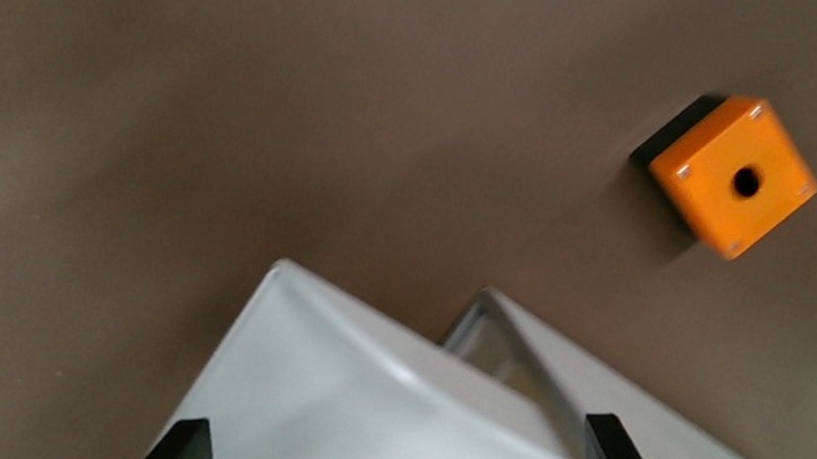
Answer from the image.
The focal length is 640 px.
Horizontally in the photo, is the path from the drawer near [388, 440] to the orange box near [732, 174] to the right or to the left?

right

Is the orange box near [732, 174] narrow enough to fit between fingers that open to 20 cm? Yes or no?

yes

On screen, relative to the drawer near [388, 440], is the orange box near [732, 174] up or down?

up

